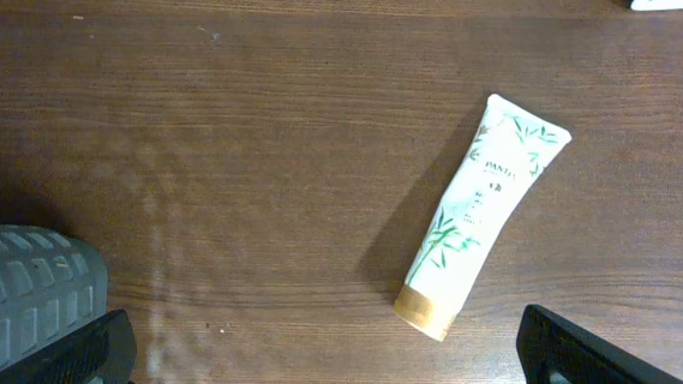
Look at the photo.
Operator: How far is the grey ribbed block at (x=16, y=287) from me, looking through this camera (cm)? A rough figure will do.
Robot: 22 cm.
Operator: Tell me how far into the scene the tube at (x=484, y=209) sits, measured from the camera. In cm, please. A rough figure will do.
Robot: It's roughly 32 cm from the lens.
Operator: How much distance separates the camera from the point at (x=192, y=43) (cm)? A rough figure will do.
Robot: Close to 35 cm.
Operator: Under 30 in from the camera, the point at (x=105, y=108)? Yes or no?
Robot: Yes.
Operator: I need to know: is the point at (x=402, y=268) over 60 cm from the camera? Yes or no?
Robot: No.
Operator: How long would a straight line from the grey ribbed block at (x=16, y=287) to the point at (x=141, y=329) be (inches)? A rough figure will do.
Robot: Straight line: 6 in.
